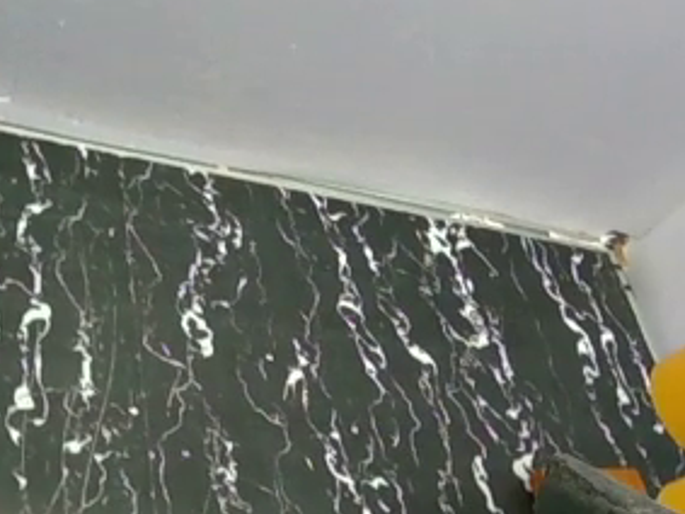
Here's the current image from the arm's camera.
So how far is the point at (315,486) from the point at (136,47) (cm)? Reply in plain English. That's roughly 38.1cm.
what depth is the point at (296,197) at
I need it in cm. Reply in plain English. That's 90.4cm.
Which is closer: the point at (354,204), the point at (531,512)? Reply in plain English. It's the point at (531,512).
